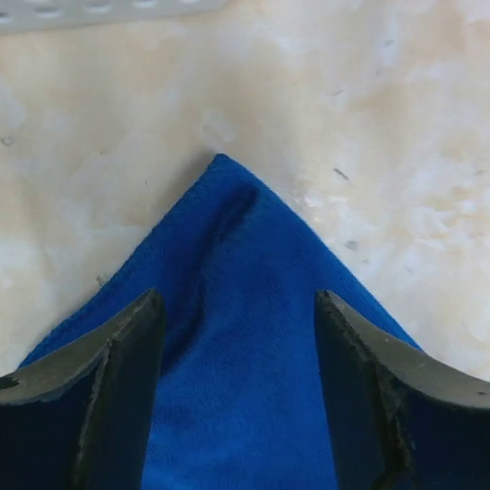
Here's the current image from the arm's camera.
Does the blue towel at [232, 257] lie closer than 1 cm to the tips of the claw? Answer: no
